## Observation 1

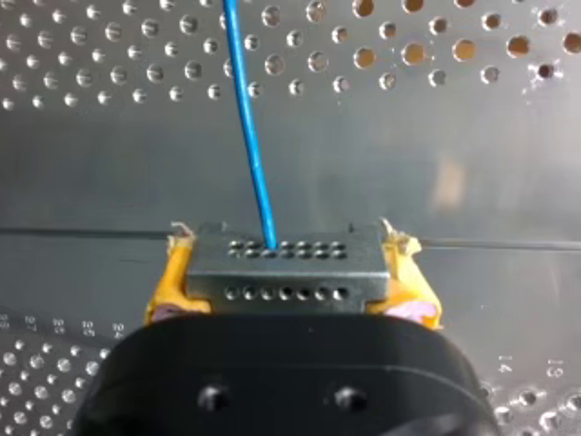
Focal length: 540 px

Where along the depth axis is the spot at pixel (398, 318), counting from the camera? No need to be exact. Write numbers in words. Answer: Nine centimetres
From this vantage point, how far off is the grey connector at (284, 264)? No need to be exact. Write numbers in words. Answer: Eleven centimetres
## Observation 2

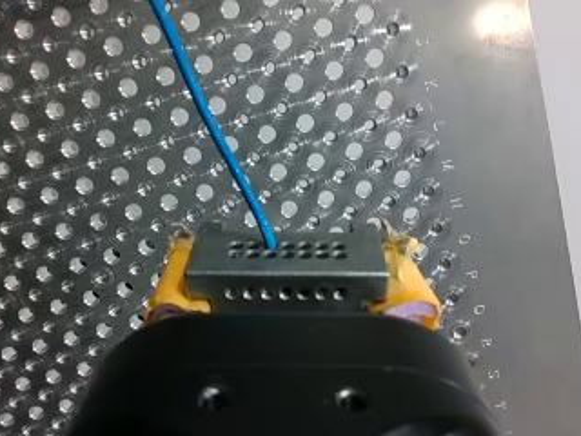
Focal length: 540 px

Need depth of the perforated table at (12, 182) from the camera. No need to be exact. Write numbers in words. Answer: Twenty-nine centimetres
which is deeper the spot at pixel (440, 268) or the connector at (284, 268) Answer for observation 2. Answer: The spot at pixel (440, 268)
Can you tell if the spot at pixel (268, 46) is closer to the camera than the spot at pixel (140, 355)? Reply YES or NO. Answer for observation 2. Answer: NO
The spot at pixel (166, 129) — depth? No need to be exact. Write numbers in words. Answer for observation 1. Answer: Twenty-seven centimetres
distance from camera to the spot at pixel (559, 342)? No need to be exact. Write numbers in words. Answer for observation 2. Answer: Thirty-two centimetres
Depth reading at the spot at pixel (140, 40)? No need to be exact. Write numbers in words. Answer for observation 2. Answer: Twenty-eight centimetres
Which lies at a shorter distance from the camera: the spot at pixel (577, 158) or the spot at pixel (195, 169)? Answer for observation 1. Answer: The spot at pixel (577, 158)
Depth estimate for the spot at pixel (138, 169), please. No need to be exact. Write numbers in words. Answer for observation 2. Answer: Twenty-nine centimetres
